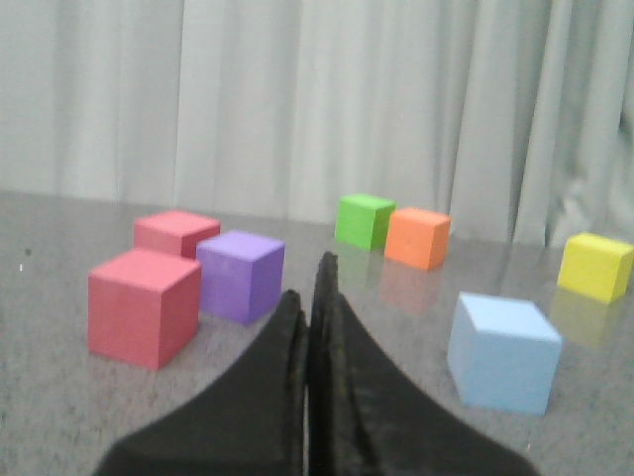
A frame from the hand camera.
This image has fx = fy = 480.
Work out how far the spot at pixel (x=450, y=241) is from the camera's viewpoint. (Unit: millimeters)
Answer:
~761mm.
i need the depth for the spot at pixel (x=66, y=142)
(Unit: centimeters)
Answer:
~76.7cm.
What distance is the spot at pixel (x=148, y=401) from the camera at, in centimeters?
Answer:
~31.7cm.
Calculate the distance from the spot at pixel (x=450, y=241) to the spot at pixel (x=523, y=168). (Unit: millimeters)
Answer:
~164mm.
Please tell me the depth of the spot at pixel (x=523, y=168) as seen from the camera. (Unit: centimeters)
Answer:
~76.7cm.
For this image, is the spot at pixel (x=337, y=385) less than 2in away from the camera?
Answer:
No.
